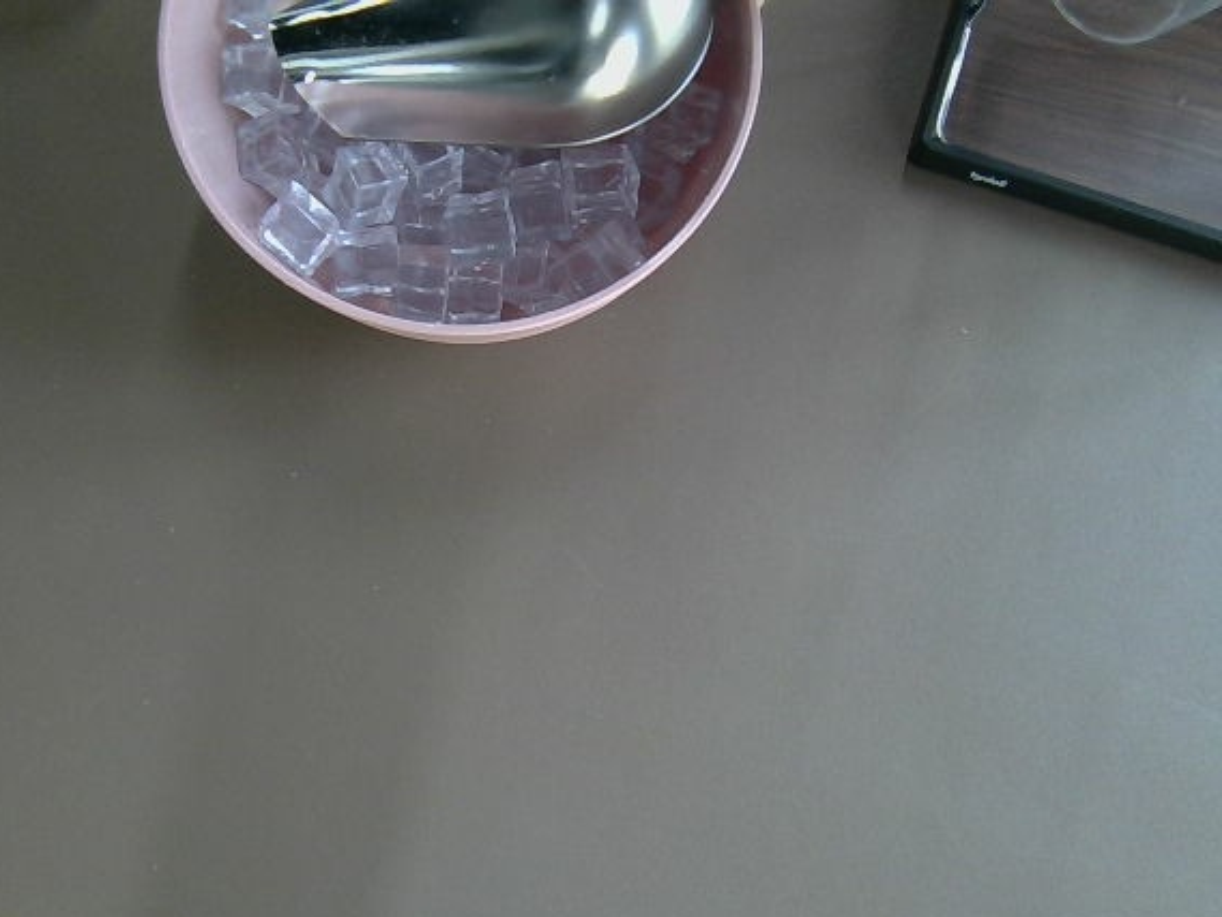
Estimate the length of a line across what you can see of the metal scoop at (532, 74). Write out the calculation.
Physical size ≈ 14.1 cm
Opposite edges: (288, 74), (694, 74)
Size in pixels = 694 − 288 = 406 px
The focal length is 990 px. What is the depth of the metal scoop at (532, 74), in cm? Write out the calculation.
Depth = focal length × physical size / size in pixels = 990 × 14.1 / 406 = 34.4 cm
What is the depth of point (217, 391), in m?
0.411
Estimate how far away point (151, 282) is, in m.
0.416
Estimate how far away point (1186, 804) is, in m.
0.399
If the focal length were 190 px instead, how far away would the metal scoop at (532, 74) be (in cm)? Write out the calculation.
Depth = focal length × physical size / size in pixels = 190 × 14.1 / 406 = 6.6 cm
